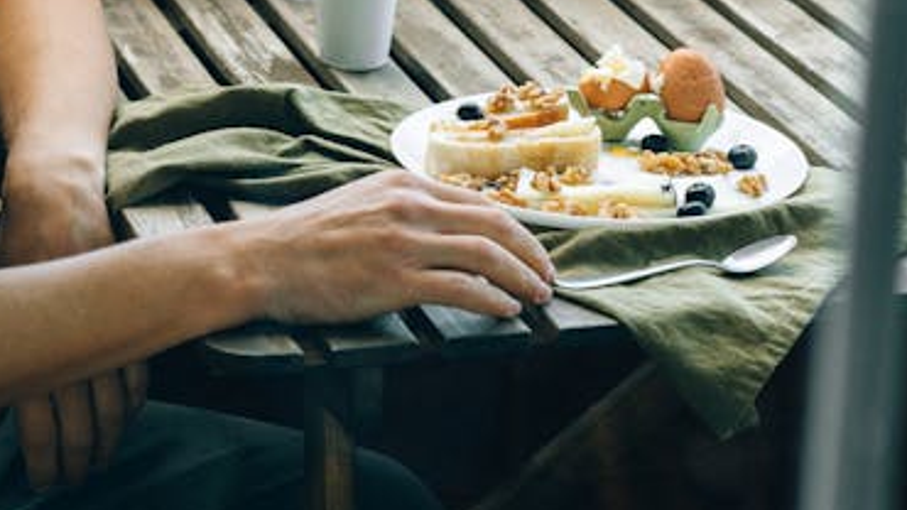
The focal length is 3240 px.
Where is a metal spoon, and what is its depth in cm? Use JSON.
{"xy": [726, 266], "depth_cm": 190.6}
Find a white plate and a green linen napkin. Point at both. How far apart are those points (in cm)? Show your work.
White plate: at (631, 172), depth: about 201.7 cm
Green linen napkin: at (660, 307), depth: about 184.9 cm
Difference across the image: about 7.9 cm
Depth difference = 201.7 - 184.9 = 16.8 cm
Total distance = sqrt(difference across the image^2 + depth difference^2) = sqrt(7.9^2 + 16.8^2) = 18.6 cm
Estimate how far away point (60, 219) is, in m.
1.979
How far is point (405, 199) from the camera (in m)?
1.836
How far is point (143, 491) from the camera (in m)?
2.042
